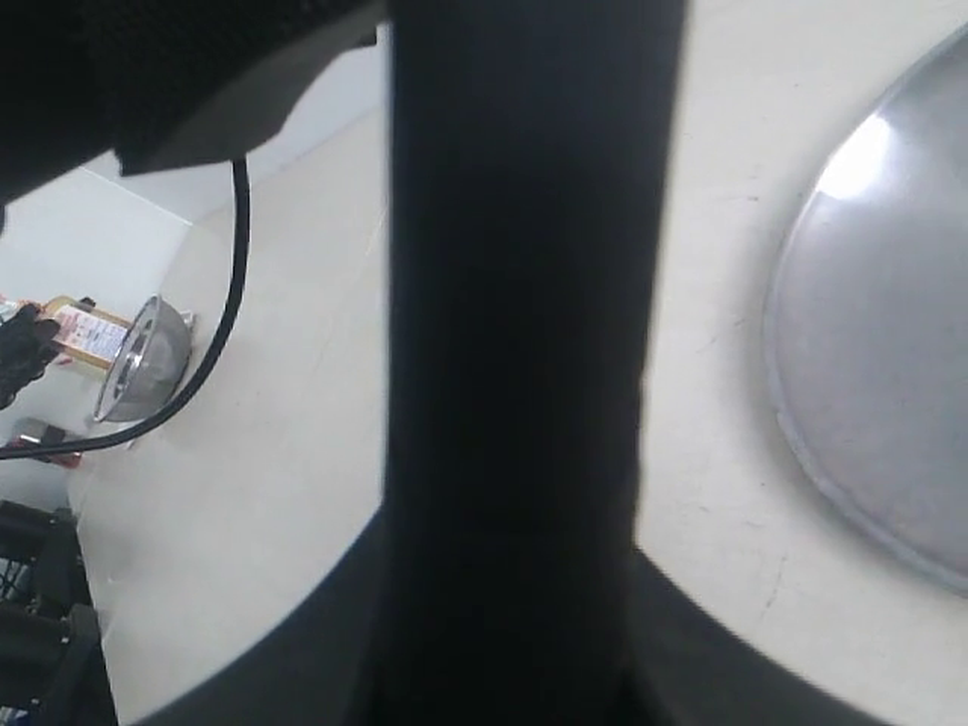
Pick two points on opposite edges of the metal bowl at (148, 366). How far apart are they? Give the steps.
Actual size: about 16.8 cm
Edges: (122, 420), (176, 312)
Size in the image = sqrt((176 - 122)^2 + (420 - 312)^2) = 121 px
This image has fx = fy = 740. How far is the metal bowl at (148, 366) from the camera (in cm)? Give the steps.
Depth = focal length * actual size / size in the image = 740 * 16.8 / 121 = 102.7 cm
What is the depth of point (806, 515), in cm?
24.0
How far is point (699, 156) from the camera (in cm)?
36.7
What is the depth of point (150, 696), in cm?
62.0
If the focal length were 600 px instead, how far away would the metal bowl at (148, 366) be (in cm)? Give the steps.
Depth = focal length * actual size / size in the image = 600 * 16.8 / 121 = 83.3 cm
